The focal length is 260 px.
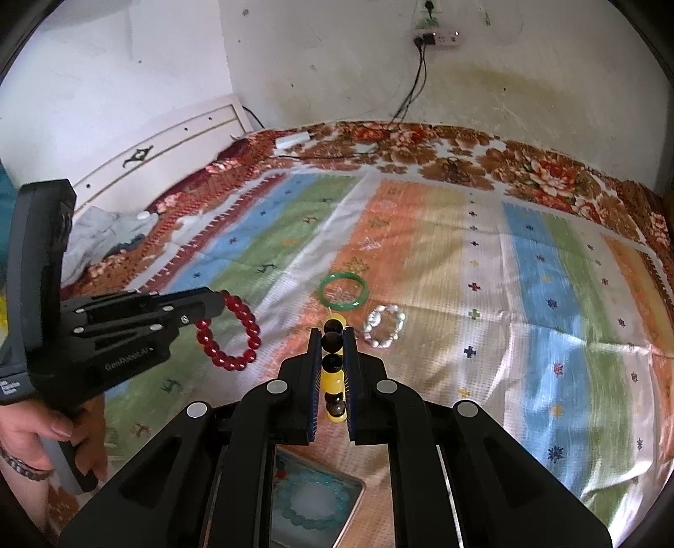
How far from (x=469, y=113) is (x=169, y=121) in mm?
1194

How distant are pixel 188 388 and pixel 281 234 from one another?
33.9 centimetres

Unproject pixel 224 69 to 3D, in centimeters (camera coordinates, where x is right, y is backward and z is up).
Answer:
(-56.7, -91.4, 105.2)

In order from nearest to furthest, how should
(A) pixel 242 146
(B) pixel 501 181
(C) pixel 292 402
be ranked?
1. (C) pixel 292 402
2. (B) pixel 501 181
3. (A) pixel 242 146

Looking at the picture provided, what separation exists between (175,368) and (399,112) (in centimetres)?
105.5

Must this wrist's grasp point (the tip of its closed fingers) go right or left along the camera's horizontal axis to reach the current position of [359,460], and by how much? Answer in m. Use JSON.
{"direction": "right", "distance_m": 0.022}

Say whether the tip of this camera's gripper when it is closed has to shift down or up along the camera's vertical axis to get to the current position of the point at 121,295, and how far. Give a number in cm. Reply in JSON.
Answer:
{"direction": "up", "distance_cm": 2.2}

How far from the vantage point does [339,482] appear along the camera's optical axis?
0.623 ft

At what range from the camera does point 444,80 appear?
67.8 centimetres

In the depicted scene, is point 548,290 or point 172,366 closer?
point 172,366

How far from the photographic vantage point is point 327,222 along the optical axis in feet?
1.728

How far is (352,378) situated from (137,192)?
3.392ft

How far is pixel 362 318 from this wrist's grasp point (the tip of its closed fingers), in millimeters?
219

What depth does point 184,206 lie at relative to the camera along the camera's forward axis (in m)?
0.681

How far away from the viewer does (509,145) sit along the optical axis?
0.670 metres

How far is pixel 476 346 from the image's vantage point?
284 mm

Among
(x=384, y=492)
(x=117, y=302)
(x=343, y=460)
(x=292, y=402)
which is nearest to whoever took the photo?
(x=292, y=402)

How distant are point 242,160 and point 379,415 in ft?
3.416

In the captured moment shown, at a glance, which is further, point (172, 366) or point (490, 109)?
point (490, 109)

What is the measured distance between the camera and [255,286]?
40.5 cm

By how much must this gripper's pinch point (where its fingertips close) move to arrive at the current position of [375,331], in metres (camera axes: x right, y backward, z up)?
(0.050, -0.196, -0.034)

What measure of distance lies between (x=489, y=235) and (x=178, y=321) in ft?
1.687

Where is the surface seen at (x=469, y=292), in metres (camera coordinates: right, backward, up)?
(0.197, -0.347, -0.024)

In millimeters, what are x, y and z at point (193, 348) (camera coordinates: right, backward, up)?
(-200, -317, -102)

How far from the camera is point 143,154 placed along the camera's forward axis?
70.9cm

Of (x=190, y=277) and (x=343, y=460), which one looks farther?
(x=190, y=277)

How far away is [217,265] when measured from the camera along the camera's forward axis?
1.510 feet
